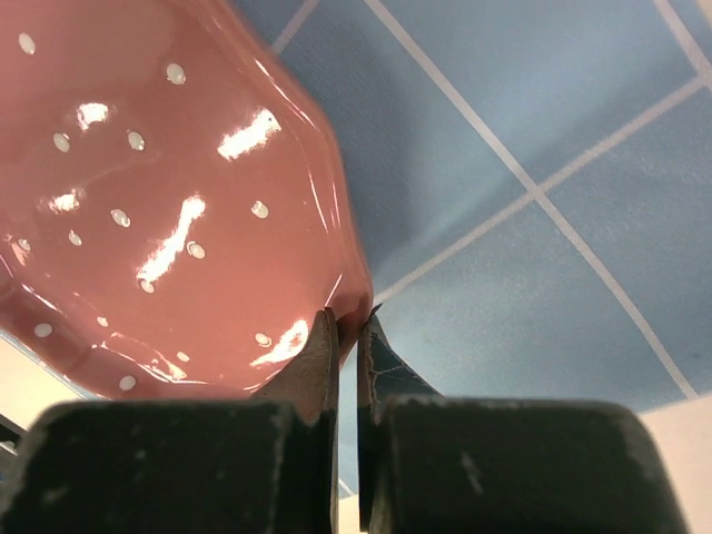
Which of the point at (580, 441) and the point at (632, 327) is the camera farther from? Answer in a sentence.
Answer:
Of the point at (580, 441) and the point at (632, 327), the more remote from the camera is the point at (632, 327).
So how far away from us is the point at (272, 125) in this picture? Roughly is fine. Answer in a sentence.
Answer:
In this image, the depth of the point at (272, 125) is roughly 5 in.
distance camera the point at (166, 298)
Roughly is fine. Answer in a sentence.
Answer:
The range from the camera to the point at (166, 298) is 7 in.
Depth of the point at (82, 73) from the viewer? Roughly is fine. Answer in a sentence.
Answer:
The point at (82, 73) lies at roughly 5 in from the camera.
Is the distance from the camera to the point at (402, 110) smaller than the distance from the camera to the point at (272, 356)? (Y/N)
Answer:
Y.
